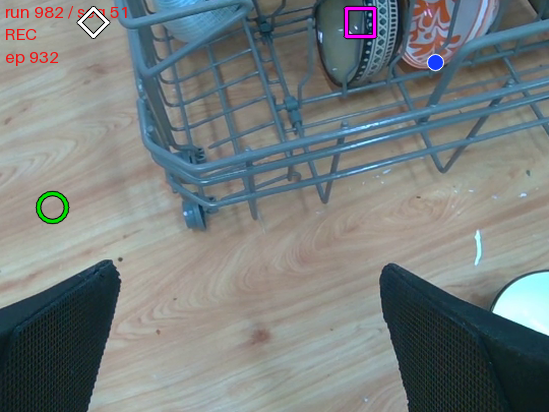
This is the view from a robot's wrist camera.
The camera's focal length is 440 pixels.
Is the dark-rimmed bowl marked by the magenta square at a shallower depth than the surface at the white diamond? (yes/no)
yes
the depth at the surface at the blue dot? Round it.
45 cm
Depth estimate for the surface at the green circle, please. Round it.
42 cm
